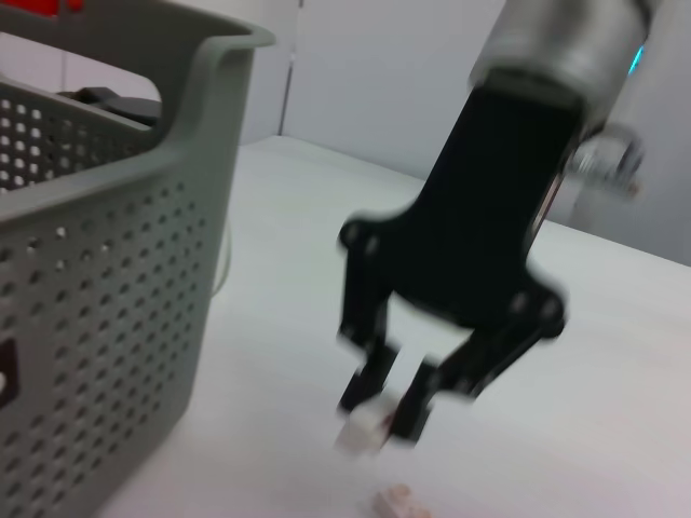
Work out how far the spot at pixel <34, 318> is from the camera's viewpoint. Answer in a sentence.

The camera is 0.186 m from the spot at pixel <34, 318>.

Calculate the distance from the spot at pixel <34, 318> to the spot at pixel <219, 420>. Tell me briefly.

Estimated: 0.168 m.

What depth does the camera see the spot at pixel <147, 185> at? Tell me briefly.

About 0.213 m from the camera.

distance the spot at pixel <325, 412> and the spot at pixel <37, 486>
Tell me briefly.

approx 0.172 m

Tell me how far into the scene the spot at pixel <325, 412> sits, measured from the camera. Answer in a sentence.

It's about 0.361 m away.

Distance of the spot at pixel <238, 109> from the lens? Answer in a sentence.

I'd say 0.258 m.

I'd like the distance from the camera to the spot at pixel <37, 486>. Tell me briefly.

0.216 m from the camera.

From the viewpoint of this shot, is the spot at pixel <686, 303> under 1 m away?

Yes.

